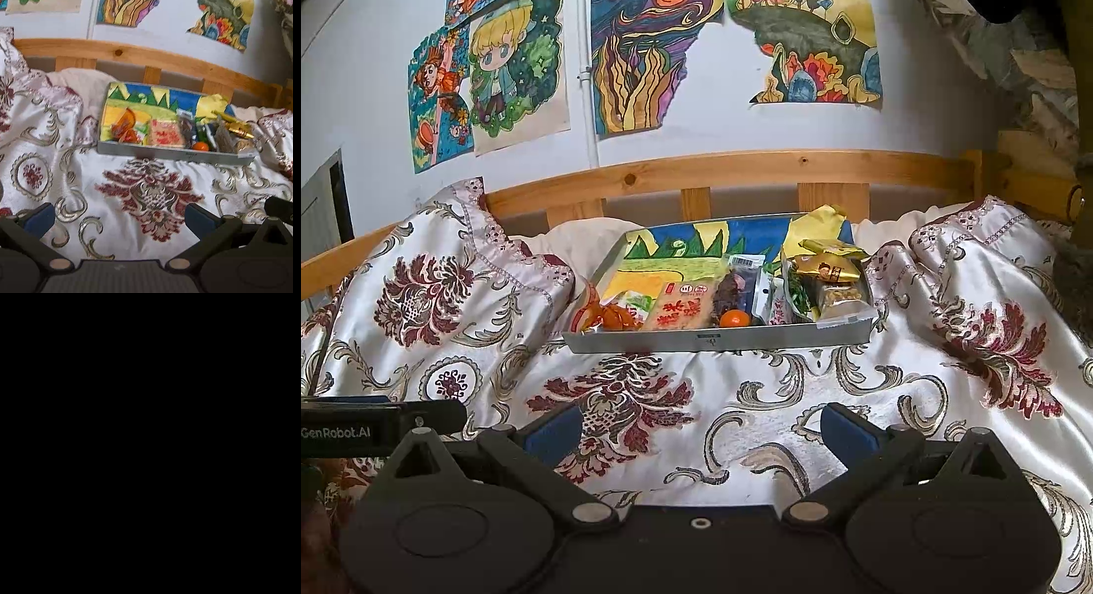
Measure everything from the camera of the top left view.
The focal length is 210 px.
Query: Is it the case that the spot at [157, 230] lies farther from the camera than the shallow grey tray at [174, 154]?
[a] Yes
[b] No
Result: [b] No
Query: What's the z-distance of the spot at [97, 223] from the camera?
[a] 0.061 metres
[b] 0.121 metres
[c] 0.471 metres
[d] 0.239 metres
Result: [d] 0.239 metres
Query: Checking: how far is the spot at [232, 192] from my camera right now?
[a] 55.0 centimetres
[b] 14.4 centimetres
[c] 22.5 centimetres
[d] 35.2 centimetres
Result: [d] 35.2 centimetres
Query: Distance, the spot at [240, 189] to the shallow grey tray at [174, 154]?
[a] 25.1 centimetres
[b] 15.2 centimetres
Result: [b] 15.2 centimetres
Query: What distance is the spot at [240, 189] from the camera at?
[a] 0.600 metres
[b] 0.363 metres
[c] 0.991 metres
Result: [b] 0.363 metres
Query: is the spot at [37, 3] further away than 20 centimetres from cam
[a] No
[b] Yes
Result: [b] Yes
